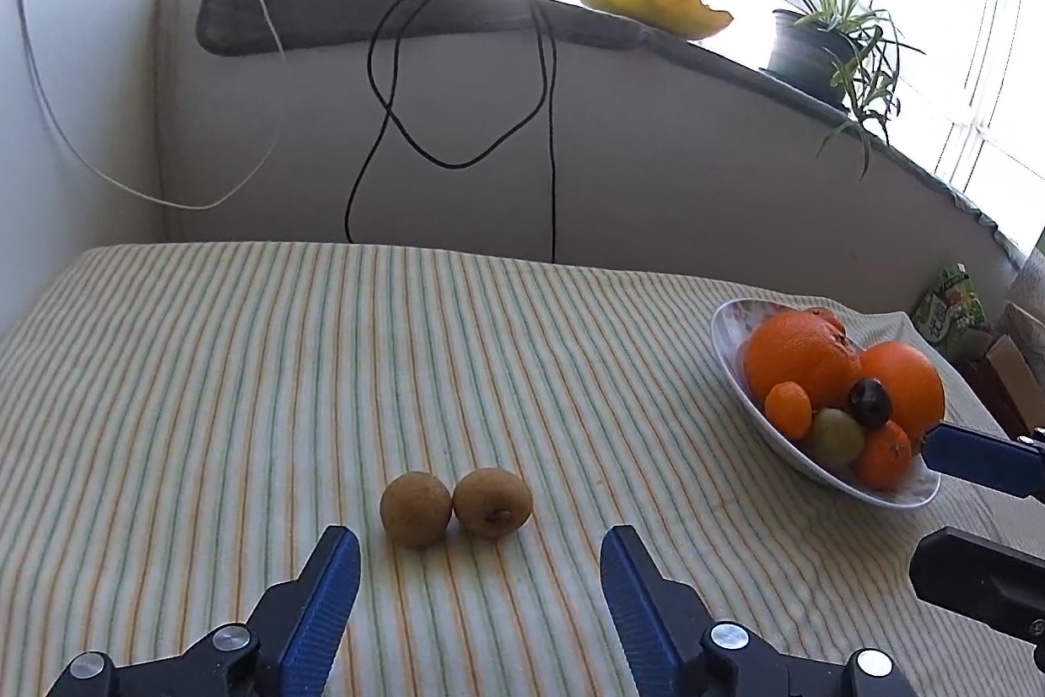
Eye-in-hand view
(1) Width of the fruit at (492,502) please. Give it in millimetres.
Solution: Probably around 27 mm.
